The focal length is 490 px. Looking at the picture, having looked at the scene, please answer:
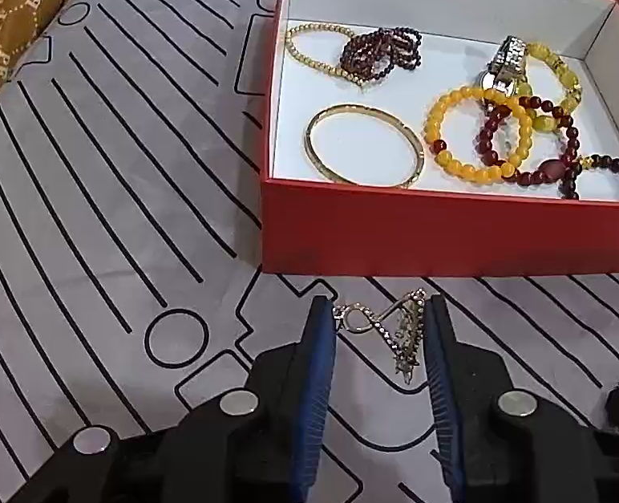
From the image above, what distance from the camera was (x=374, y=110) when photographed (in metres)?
0.254

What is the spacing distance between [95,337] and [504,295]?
0.583 ft

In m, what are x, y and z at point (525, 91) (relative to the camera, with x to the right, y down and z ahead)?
(0.131, -0.096, 0.269)

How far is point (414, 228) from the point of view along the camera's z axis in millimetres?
174

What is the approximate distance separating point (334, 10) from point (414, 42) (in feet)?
0.180

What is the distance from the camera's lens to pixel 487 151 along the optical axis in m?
0.246

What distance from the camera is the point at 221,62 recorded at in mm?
265

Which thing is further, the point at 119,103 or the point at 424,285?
the point at 119,103

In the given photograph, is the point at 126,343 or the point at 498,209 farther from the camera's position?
the point at 126,343

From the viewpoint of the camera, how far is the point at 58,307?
191 millimetres

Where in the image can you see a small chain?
(393, 330)

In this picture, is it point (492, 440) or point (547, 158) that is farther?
point (547, 158)

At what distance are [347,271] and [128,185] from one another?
109 millimetres

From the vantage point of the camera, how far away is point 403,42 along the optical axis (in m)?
0.274

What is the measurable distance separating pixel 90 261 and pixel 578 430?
0.637 feet

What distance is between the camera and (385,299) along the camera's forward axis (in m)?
0.207

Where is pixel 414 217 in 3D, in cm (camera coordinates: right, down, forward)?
(3.6, -1.1, 16.7)

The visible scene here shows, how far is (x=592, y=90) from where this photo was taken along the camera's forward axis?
0.289 metres
